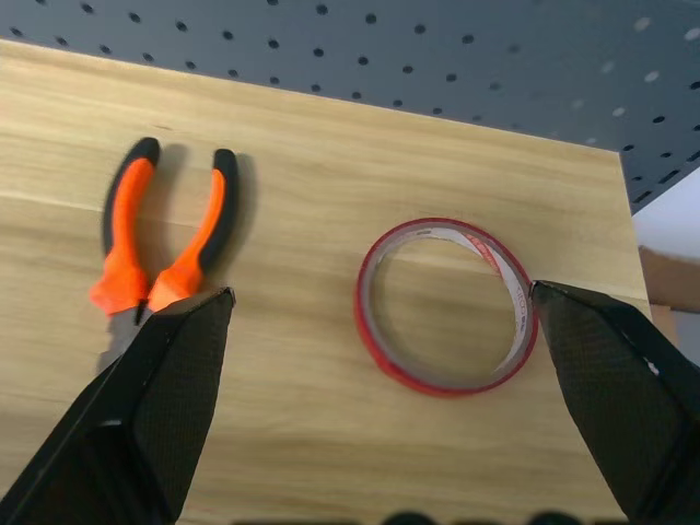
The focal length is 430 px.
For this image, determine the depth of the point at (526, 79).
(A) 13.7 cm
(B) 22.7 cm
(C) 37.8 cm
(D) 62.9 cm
B
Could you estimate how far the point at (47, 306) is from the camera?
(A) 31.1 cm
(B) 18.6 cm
B
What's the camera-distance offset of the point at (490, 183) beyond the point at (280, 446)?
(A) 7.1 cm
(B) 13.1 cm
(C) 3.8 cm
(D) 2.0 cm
A
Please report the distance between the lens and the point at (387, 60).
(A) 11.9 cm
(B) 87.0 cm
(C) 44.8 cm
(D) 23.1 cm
D
